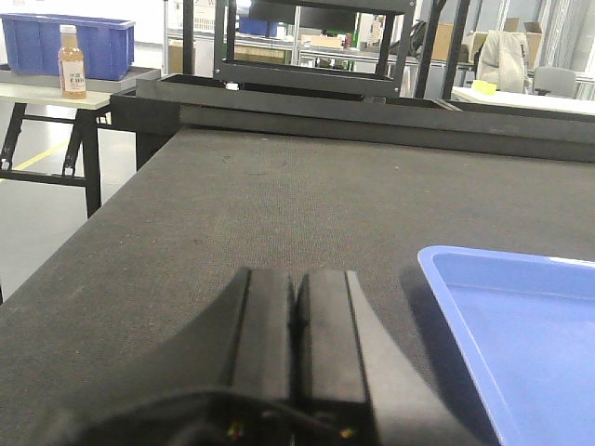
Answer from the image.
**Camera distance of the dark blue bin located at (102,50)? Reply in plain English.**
Around 50.5in.

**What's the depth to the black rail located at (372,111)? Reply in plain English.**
37.3in.

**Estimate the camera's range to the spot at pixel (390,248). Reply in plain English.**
Roughly 19.8in.

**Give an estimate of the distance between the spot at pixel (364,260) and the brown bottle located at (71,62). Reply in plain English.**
My estimate is 39.7in.

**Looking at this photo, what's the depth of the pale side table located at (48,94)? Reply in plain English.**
I'd estimate 46.9in.

